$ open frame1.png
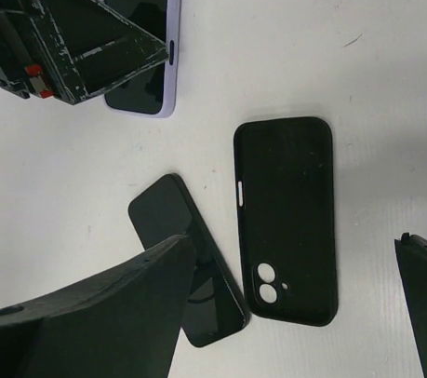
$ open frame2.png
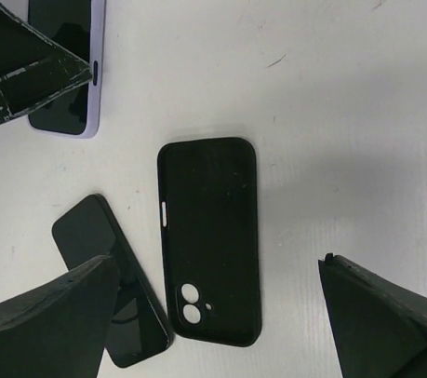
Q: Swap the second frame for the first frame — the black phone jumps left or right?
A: right
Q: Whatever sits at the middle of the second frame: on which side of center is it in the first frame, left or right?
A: right
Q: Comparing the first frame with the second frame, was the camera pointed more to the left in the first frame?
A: yes
